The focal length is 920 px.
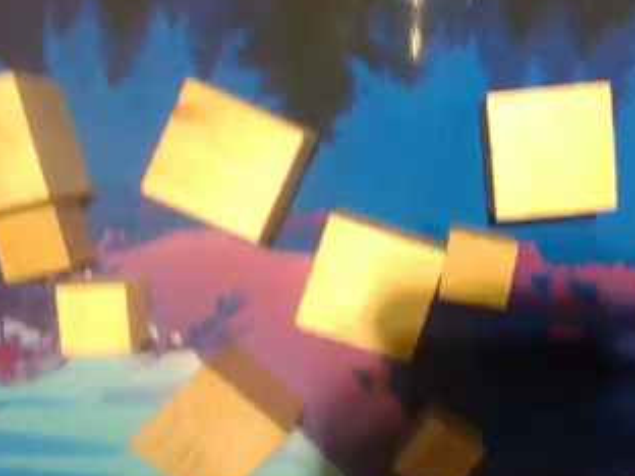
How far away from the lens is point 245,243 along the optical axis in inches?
16.69

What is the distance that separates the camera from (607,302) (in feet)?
1.34

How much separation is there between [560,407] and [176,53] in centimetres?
23.7

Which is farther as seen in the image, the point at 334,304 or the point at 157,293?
the point at 157,293

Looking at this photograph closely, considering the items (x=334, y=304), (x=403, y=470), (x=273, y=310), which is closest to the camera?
(x=334, y=304)

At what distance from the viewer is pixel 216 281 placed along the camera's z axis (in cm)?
42.7

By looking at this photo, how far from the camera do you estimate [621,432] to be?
41.6cm

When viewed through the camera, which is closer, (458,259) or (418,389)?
(458,259)

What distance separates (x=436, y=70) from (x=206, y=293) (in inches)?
5.72

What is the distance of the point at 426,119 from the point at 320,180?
0.06 m

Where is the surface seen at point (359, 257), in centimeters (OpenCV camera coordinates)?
(1.7, 0.8, 37.2)

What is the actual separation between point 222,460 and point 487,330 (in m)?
0.13

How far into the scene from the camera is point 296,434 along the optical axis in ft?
1.42

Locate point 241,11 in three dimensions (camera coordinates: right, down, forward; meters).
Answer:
(-0.033, -0.099, 0.414)

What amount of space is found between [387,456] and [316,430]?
0.118 feet

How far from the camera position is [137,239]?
42.9 cm

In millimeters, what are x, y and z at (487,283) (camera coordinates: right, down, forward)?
(72, 19, 386)

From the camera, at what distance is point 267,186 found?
1.218 feet

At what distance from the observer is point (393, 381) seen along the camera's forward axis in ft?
1.39

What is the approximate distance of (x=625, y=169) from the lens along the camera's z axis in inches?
15.87

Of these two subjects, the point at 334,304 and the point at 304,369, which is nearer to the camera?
the point at 334,304

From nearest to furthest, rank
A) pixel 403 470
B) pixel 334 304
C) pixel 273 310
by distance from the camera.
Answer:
pixel 334 304 → pixel 403 470 → pixel 273 310
